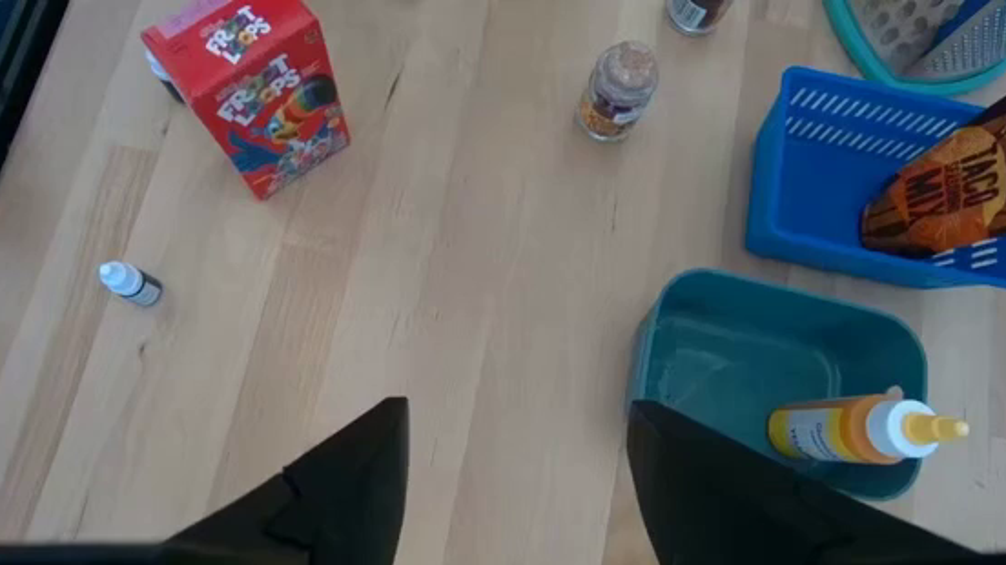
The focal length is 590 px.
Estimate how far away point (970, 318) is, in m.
0.394
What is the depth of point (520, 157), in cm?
40.0
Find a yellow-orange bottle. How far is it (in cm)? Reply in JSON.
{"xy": [853, 432], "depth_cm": 29.6}
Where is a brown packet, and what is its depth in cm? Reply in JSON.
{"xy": [957, 192], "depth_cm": 33.8}
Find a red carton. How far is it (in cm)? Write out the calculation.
Location: (246, 101)
Endpoints: (199, 118), (324, 36)
Apparent size = sqrt((324 - 199)**2 + (118 - 36)**2) = 149 px
Actual size ~ 7.3 cm
Depth = focal length * actual size / apparent size = 590 * 7.3 / 149 = 28.9 cm
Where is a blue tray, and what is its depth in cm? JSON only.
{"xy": [884, 174], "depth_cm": 40.7}
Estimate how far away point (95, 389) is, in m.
0.354
